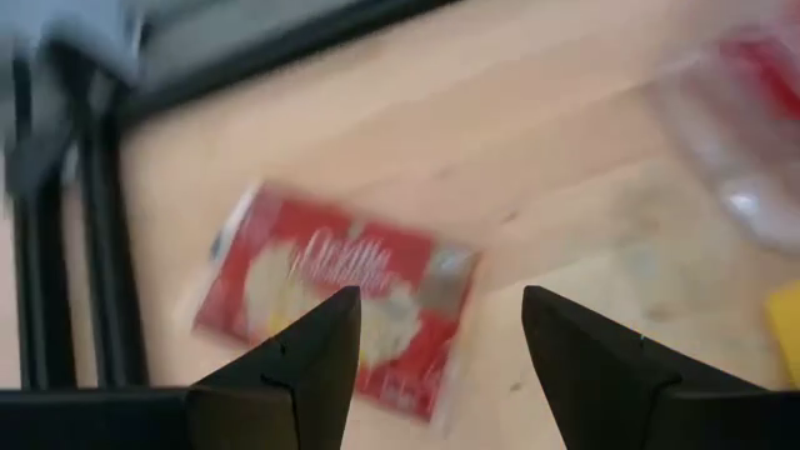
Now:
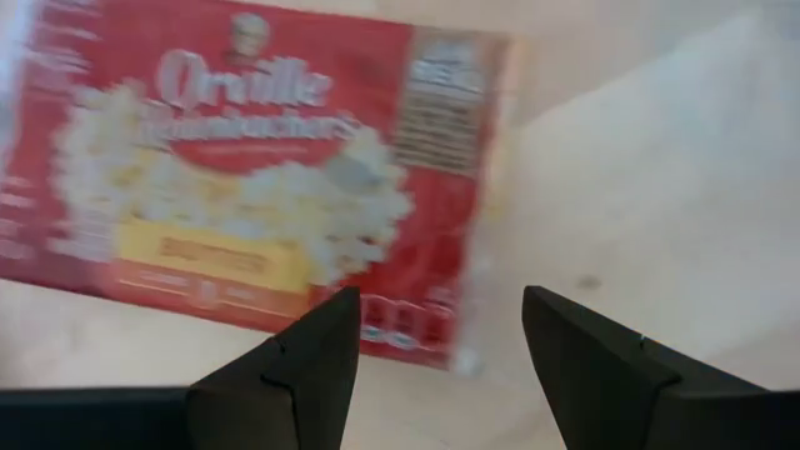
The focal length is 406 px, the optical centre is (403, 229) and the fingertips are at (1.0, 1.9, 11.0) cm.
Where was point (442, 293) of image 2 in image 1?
[433, 378]
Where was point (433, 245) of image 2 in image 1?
[431, 350]
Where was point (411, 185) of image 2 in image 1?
[424, 317]
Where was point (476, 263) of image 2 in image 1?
[456, 364]
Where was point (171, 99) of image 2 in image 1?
[312, 254]
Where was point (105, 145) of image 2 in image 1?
[274, 270]
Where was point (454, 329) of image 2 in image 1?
[436, 399]
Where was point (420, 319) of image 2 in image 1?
[419, 389]
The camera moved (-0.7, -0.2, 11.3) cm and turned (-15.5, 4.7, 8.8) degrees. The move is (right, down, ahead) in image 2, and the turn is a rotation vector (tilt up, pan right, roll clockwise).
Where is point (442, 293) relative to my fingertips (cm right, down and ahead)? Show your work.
Match in image 1: (433, 378)
Lens distortion: small
Corrected for the turn = (433, 378) rotated by (15.5, -4.7, -8.8) degrees = (412, 259)
Parallax in y = 259 - 293 = -34 px
Pixels from centre = 259 - 229 = 30 px
Depth = (focal length * move down - pixels from centre * move ahead) / parallax = (406 * (-0.2) - 30 * 11.3) / (-34) = (-81.2 - 339) / (-34) = -420.2 / (-34) = 12.4 cm
Right of the camera = (x - centre x) * depth / focal length = (442 - 403) * 12.4 / 406 = 1.2 cm
Down from the camera = (y - centre y) * depth / focal length = (293 - 229) * 12.4 / 406 = 2.0 cm
Offset = (right, down, depth) - fingertips = (1.2, 2.0, 12.4) - (1.0, 1.9, 11.0) = (0.2, 0.1, 1.4) cm
Would closing now pinch that exact spot? maybe
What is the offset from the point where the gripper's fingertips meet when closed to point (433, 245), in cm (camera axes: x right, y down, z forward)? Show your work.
Match in image 1: (431, 350)
Lens distortion: small
Corrected for the turn = (431, 350) rotated by (15.5, -4.7, -8.8) degrees = (406, 234)
Parallax in x = 406 - 433 = -27 px
Pixels from centre = 406 - 403 = 3 px
Depth = (focal length * move right - pixels from centre * move ahead) / parallax = (406 * (-0.7) - 3 * 11.3) / (-27) = (-284.2 - 33.9) / (-27) = -318.1 / (-27) = 11.8 cm
Right of the camera = (x - centre x) * depth / focal length = (433 - 403) * 11.8 / 406 = 0.9 cm
Down from the camera = (y - centre y) * depth / focal length = (245 - 229) * 11.8 / 406 = 0.5 cm
Offset = (right, down, depth) - fingertips = (0.9, 0.5, 11.8) - (1.0, 1.9, 11.0) = (-0.1, -1.4, 0.8) cm
Would closing now pinch that exact spot? maybe
